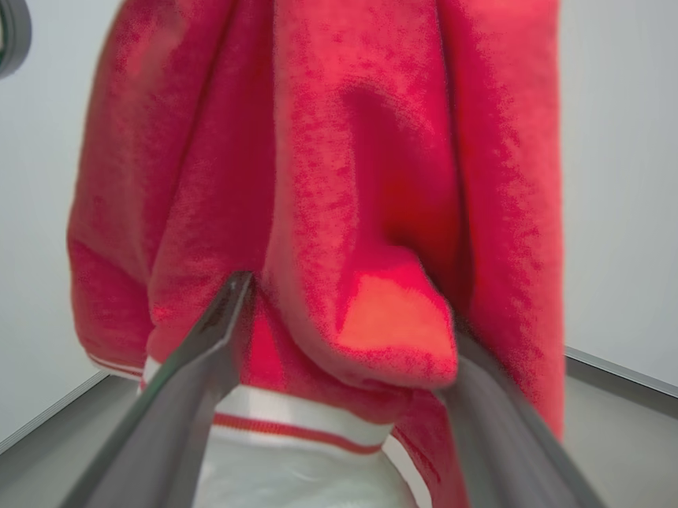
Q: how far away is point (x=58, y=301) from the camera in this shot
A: ~50.0 cm
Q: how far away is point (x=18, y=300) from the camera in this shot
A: ~45.6 cm
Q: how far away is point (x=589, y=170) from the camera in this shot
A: ~49.7 cm
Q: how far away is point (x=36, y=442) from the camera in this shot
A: ~55.7 cm
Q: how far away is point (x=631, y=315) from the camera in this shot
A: ~55.4 cm
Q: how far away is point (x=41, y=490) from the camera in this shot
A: ~50.2 cm
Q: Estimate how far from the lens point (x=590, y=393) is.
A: ~65.4 cm
